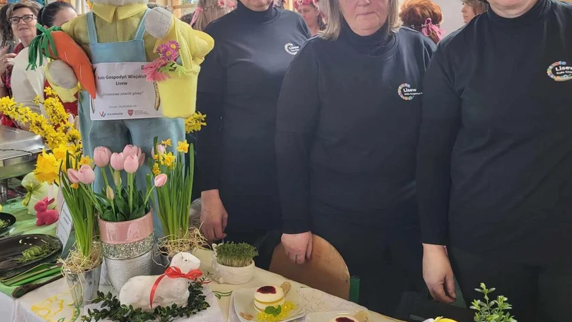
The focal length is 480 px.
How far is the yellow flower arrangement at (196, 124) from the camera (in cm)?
133.9
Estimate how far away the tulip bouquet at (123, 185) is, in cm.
103.6
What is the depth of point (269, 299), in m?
1.00
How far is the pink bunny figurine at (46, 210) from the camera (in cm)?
148.3
